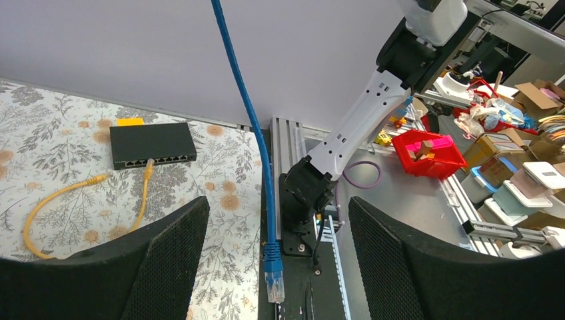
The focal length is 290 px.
From the viewpoint of this photo, the point at (135, 264) is 75 mm away.
Seen from the camera, the point at (99, 79) lies at a depth of 701 mm.
Of the two, the point at (149, 167) and the point at (316, 72), the farther is the point at (316, 72).
